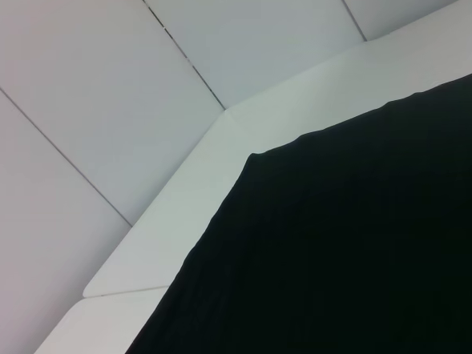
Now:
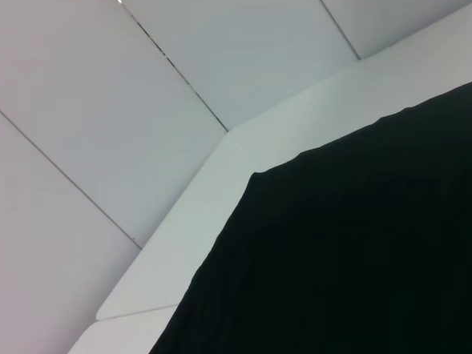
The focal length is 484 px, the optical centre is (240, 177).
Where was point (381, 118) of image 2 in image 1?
[388, 102]
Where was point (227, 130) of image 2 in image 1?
[225, 109]
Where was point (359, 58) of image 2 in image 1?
[365, 40]
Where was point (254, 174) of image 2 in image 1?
[252, 155]
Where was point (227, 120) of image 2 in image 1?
[225, 98]
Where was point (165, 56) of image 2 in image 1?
[163, 27]
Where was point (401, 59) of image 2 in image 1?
[411, 43]
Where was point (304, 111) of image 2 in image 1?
[305, 93]
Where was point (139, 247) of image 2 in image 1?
[130, 225]
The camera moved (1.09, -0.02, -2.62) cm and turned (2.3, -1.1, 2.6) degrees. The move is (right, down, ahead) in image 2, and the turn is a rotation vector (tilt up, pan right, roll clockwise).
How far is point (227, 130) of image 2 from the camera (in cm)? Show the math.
Same point in image 1: (225, 109)
Lens distortion: small
Without the rotation = (225, 109) rotated by (-2.3, 1.1, -2.6) degrees = (232, 129)
Parallax in x = 232 − 227 = 5 px, too small to triangulate
Depth ≈ 118.5 cm
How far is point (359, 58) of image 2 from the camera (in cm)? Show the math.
Same point in image 1: (365, 40)
Lens distortion: small
Without the rotation = (365, 40) rotated by (-2.3, 1.1, -2.6) degrees = (368, 54)
Parallax in x = 368 − 359 = 9 px, too small to triangulate
Depth ≈ 92.4 cm
